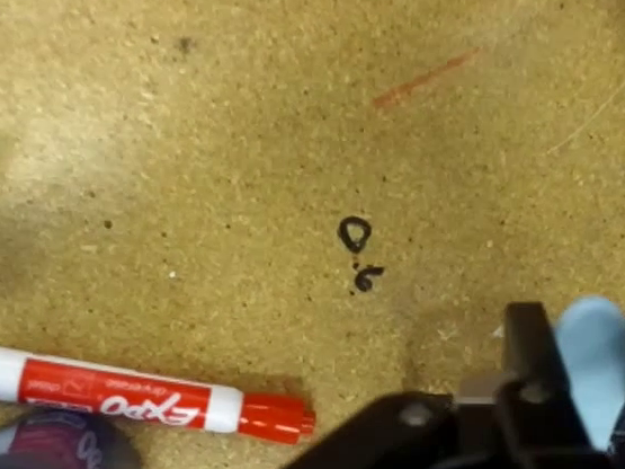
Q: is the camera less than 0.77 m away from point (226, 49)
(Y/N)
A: Y.
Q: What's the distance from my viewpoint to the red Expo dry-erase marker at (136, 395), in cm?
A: About 30.0 cm.
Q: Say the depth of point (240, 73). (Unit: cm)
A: About 31.3 cm.
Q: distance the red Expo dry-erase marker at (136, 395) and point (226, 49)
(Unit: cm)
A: About 12.8 cm.
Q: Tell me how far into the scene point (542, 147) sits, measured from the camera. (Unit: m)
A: About 0.323 m.
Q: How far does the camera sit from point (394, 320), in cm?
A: About 32.3 cm.
